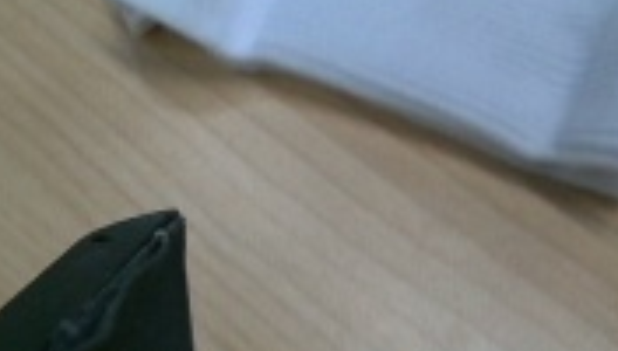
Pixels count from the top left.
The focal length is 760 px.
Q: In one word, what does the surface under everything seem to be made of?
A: Wood
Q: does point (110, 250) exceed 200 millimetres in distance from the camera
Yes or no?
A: No
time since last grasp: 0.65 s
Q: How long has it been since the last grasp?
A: 0.65 s
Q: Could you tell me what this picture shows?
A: It's a blurry close-up of pale, folded fabric lying on a light wooden surface, with a dark gripper tip poking in at the lower left.
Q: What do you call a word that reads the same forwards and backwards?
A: A word like that is called a palindrome.
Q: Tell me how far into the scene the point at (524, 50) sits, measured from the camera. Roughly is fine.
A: 187 millimetres
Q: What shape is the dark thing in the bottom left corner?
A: It's a wedge that narrows towards its tip.
